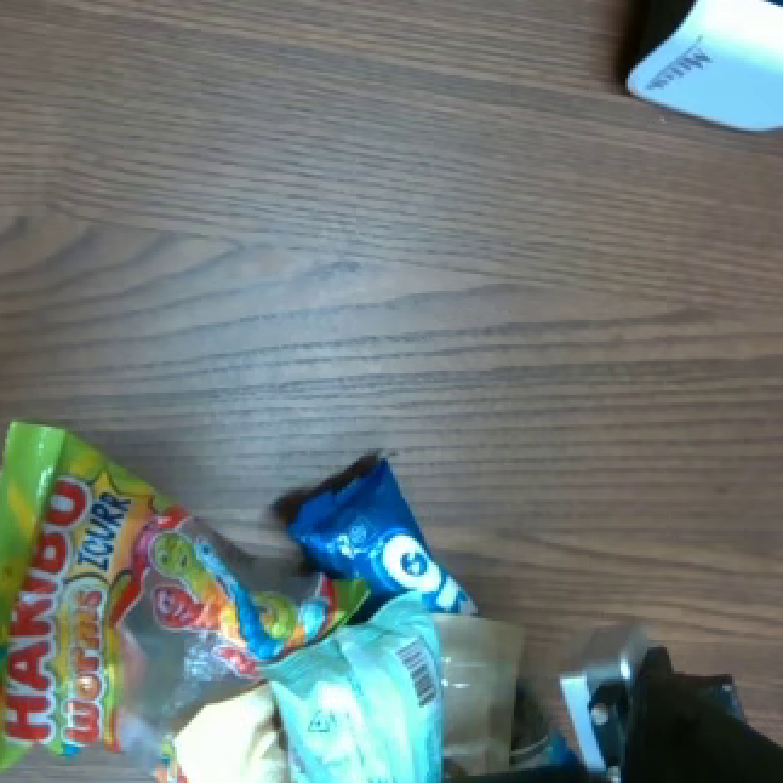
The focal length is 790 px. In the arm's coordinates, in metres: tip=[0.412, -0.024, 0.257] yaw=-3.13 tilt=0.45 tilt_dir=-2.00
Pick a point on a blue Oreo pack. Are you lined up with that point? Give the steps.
Blue Oreo pack: pixel (357, 534)
Where the gripper would land: (163, 481)
Error right in the image ~ 0.081 m
Error up in the image ~ -0.020 m
Image right, in the arm's axes = (cos(yaw), sin(yaw)) = (cos(-3.13), sin(-3.13)) = (-1.000, -0.012)
Image up, in the arm's axes = (-sin(yaw), cos(yaw)) = (0.012, -1.000)
Move = error right * image right + error up * image up = 0.081 * (-1.000, -0.012) + (-0.020) * (0.012, -1.000) = (-0.081, 0.019) m
Target = tip + move = (0.412, -0.024) + (-0.081, 0.019) = (0.331, -0.005) m
Length of the move = sqrt((-0.081)**2 + 0.019**2) = 0.083 m
Lined up (within 0.02 m)? 0.083 >= 0.02, so no
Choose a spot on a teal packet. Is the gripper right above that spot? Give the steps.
Teal packet: pixel (357, 687)
Where the gripper would land: (163, 481)
Error right in the image ~ 0.067 m
Error up in the image ~ -0.070 m
Image right, in the arm's axes = (cos(yaw), sin(yaw)) = (cos(-3.13), sin(-3.13)) = (-1.000, -0.012)
Image up, in the arm's axes = (-sin(yaw), cos(yaw)) = (0.012, -1.000)
Move = error right * image right + error up * image up = 0.067 * (-1.000, -0.012) + (-0.070) * (0.012, -1.000) = (-0.068, 0.069) m
Target = tip + move = (0.412, -0.024) + (-0.068, 0.069) = (0.344, 0.045) m
Length of the move = sqrt((-0.068)**2 + 0.069**2) = 0.097 m
Lined up (within 0.02 m)? 0.097 >= 0.02, so no
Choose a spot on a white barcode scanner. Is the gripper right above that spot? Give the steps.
White barcode scanner: pixel (750, 61)
Where the gripper would land: (163, 481)
Error right in the image ~ 0.248 m
Error up in the image ~ 0.186 m
Image right, in the arm's axes = (cos(yaw), sin(yaw)) = (cos(-3.13), sin(-3.13)) = (-1.000, -0.012)
Image up, in the arm's axes = (-sin(yaw), cos(yaw)) = (0.012, -1.000)
Move = error right * image right + error up * image up = 0.248 * (-1.000, -0.012) + 0.186 * (0.012, -1.000) = (-0.246, -0.189) m
Target = tip + move = (0.412, -0.024) + (-0.246, -0.189) = (0.166, -0.213) m
Length of the move = sqrt((-0.246)**2 + (-0.189)**2) = 0.310 m
Lined up (within 0.02 m)? 0.310 >= 0.02, so no
